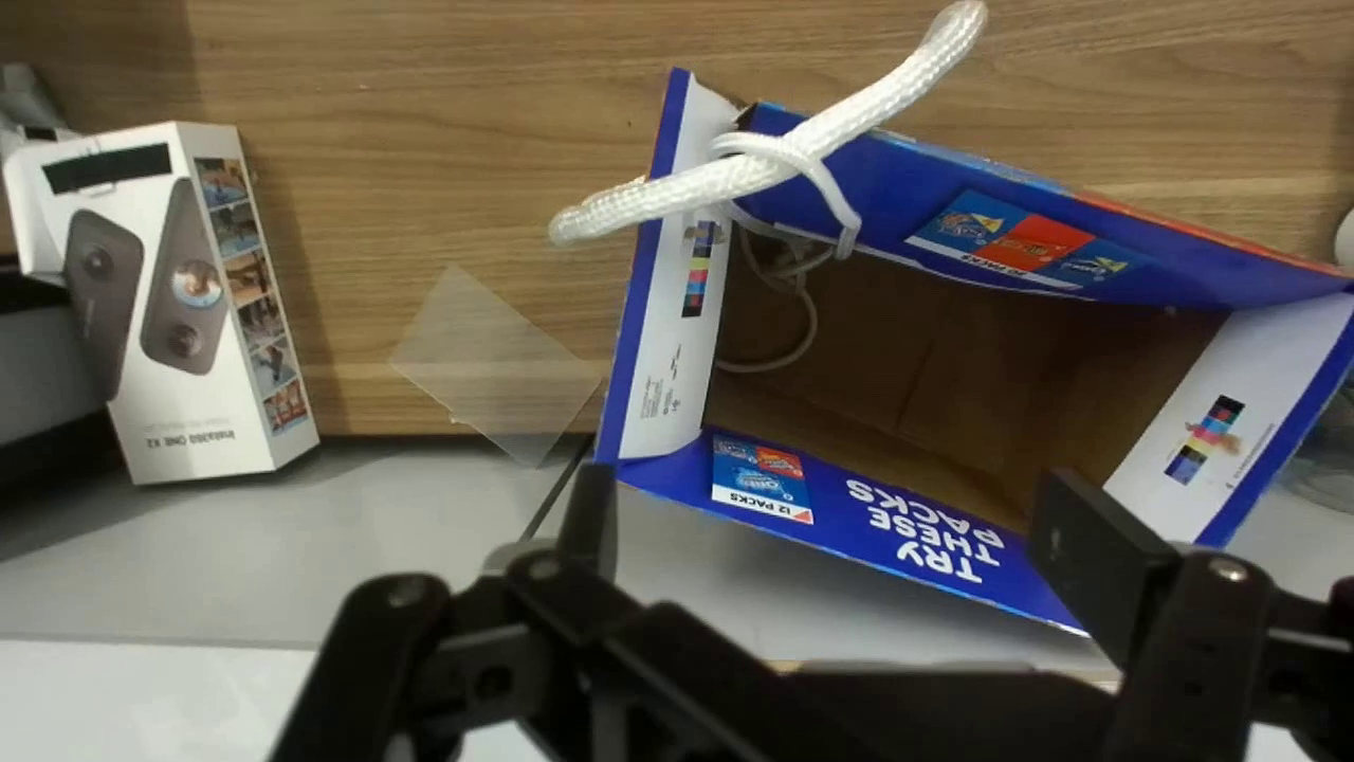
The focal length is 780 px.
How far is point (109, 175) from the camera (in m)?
0.492
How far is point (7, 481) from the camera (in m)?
0.494
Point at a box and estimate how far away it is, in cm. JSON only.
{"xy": [1060, 331], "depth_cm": 51.0}
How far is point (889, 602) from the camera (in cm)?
38.2
